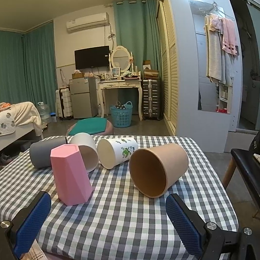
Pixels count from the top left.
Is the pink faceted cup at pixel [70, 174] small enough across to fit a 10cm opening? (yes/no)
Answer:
Yes.
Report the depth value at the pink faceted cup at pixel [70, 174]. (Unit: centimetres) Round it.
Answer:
23
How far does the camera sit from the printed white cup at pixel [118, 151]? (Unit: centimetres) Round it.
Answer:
32
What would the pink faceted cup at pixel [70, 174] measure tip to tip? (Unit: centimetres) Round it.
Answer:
11
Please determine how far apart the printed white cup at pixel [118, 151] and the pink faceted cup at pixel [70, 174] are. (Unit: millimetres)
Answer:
128
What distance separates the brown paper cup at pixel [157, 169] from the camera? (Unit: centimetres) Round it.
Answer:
30
